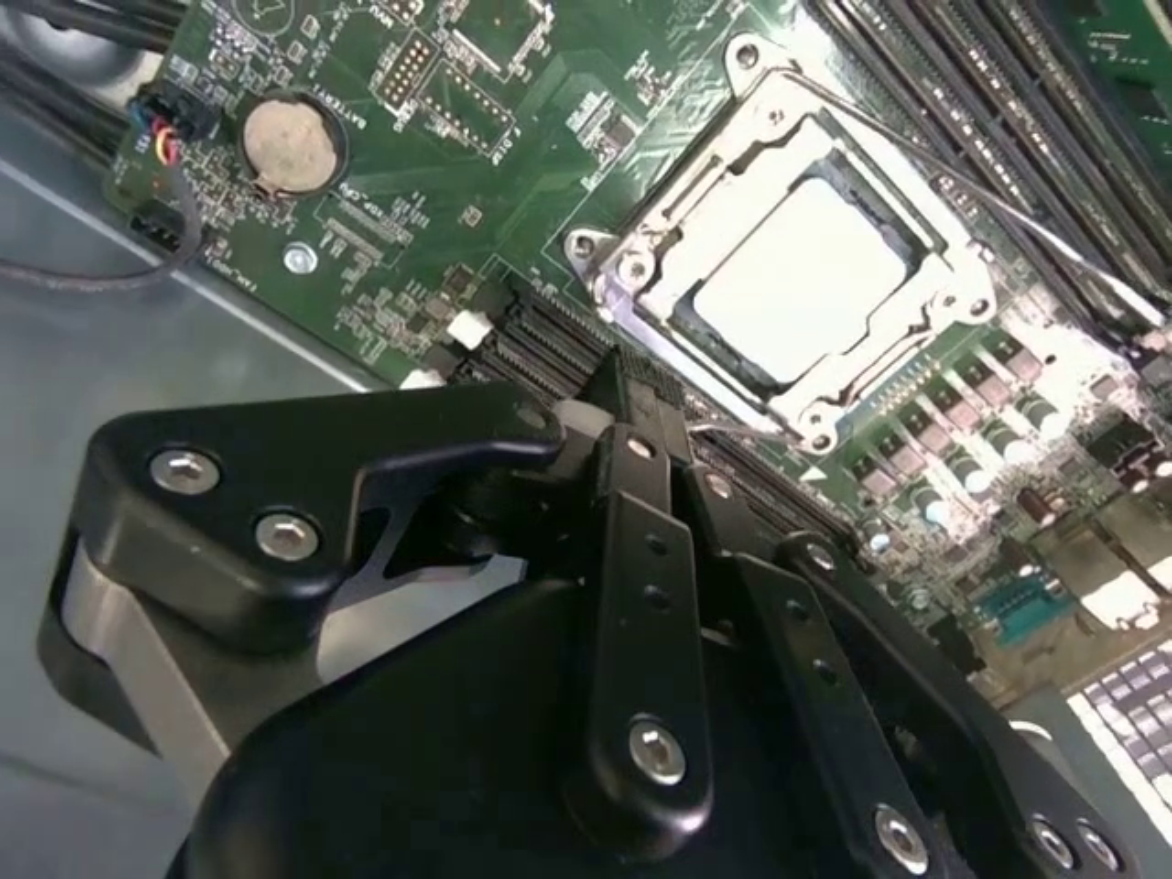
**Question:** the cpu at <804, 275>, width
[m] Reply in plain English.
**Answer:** The physical width of the cpu at <804, 275> comes out to 0.045 meters.

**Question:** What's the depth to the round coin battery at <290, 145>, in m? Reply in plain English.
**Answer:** In camera coordinates, the round coin battery at <290, 145> has a depth of 0.161 meters.

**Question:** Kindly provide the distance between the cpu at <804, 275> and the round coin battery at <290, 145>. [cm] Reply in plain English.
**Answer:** A string stretched from the cpu at <804, 275> to the round coin battery at <290, 145> would measure 12.6 centimeters.

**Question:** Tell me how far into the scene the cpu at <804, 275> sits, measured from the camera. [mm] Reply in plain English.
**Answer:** The estimated depth of the cpu at <804, 275> from the camera is 183 millimeters.

